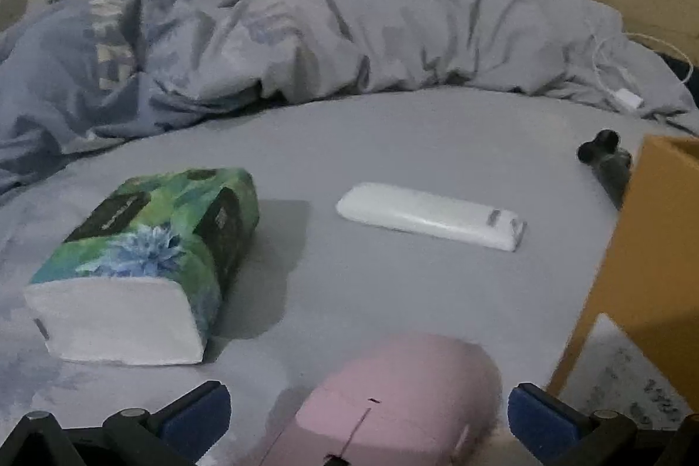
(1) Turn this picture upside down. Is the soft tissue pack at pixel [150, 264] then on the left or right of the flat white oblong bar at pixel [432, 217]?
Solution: Right
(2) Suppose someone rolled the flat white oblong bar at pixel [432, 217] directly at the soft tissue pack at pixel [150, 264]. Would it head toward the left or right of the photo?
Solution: Left
